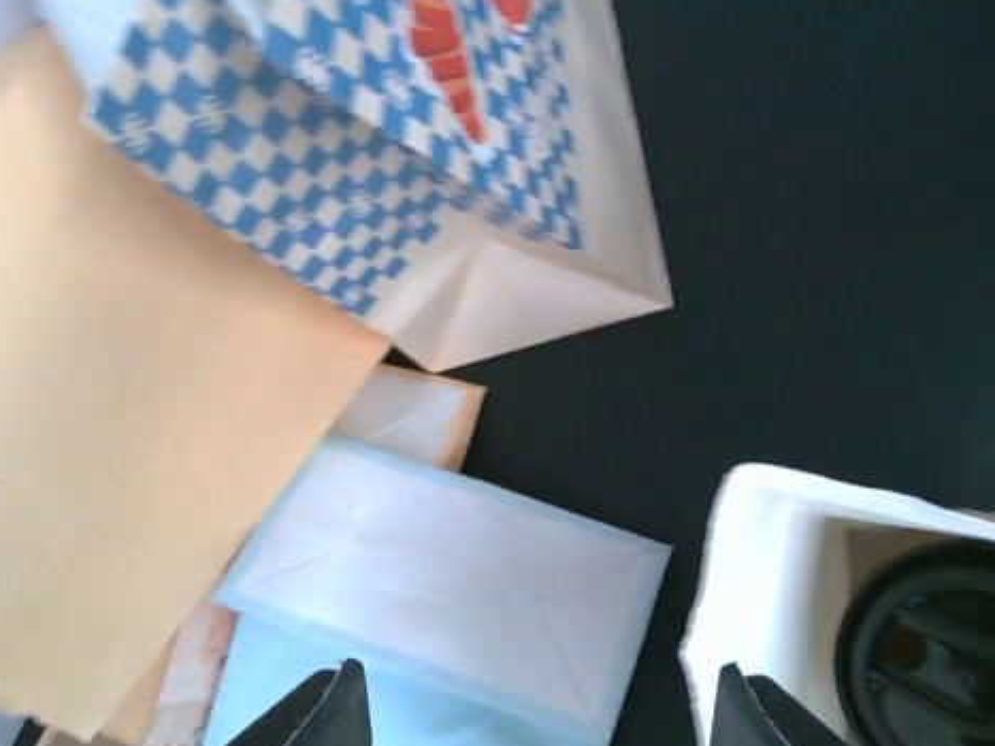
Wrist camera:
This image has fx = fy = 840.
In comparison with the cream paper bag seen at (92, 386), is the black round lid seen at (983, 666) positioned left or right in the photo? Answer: Right.
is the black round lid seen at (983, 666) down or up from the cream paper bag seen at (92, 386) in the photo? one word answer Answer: Down.
